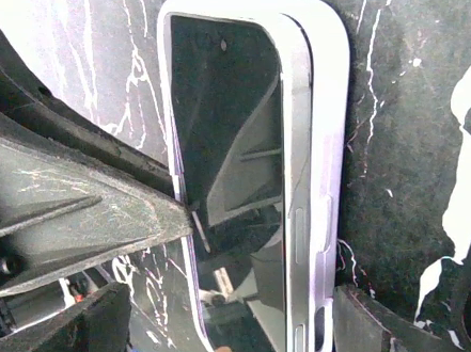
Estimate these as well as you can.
How far must the jaws travel forward to reach the level of the phone?
Answer: 1.6 cm
Find the left/right offset of the phone relative to the tips of the gripper.
Answer: 0.8 cm right
